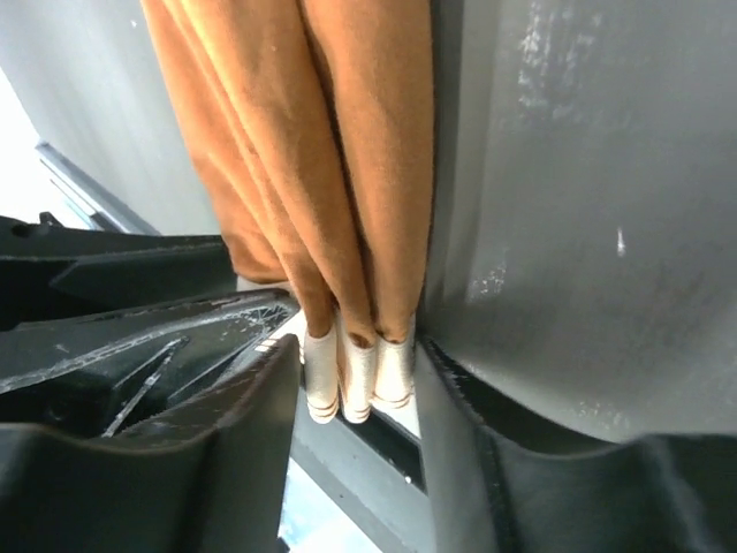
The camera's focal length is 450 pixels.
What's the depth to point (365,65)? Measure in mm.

~85 mm

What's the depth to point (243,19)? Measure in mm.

~86 mm

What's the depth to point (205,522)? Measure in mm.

~60 mm

